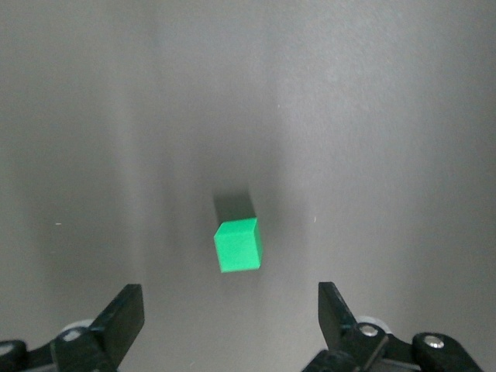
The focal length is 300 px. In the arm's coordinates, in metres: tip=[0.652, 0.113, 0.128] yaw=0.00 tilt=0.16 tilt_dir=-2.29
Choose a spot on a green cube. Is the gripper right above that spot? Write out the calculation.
Green cube: at (238, 244)
Spot straight below the gripper: (250, 238)
Offset right in the image ~ -0.010 m
Offset up in the image ~ -0.006 m
Image right, in the arm's axes = (cos(yaw), sin(yaw)) = (cos(0.00), sin(0.00)) = (1.000, 0.000)
Image up, in the arm's axes = (-sin(yaw), cos(yaw)) = (0.000, 1.000)
Move = offset right * image right + offset up * image up = -0.010 * (1.000, 0.000) + (-0.006) * (0.000, 1.000) = (-0.010, -0.006) m
Goal = tip + move = (0.652, 0.113) + (-0.010, -0.006) = (0.642, 0.107) m
Distance to move = sqrt((-0.010)**2 + (-0.006)**2) = 0.012 m
Lined up (within 0.02 m)? 0.012 < 0.02, so yes
